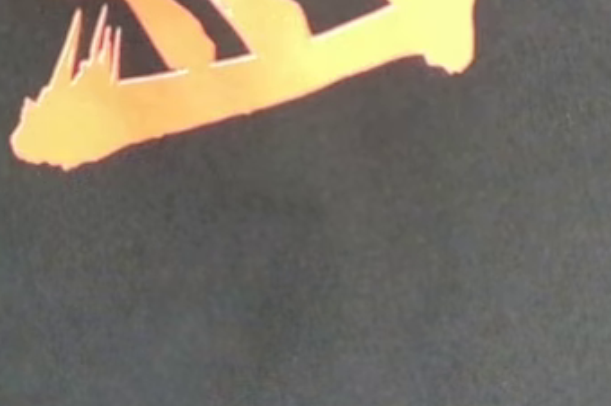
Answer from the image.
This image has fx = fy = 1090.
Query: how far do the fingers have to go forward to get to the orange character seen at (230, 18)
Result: Around 2.5in forward.
